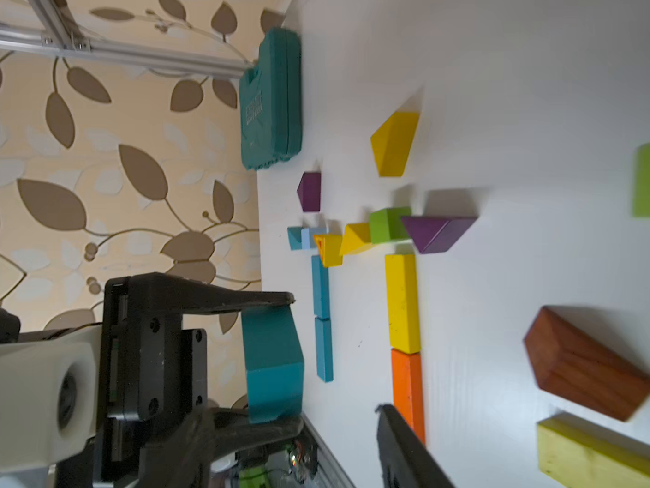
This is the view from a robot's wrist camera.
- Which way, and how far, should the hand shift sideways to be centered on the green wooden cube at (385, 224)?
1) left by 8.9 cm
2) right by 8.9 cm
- 2
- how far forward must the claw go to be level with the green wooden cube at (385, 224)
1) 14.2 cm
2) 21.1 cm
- 2
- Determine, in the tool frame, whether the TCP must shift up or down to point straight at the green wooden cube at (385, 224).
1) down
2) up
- 1
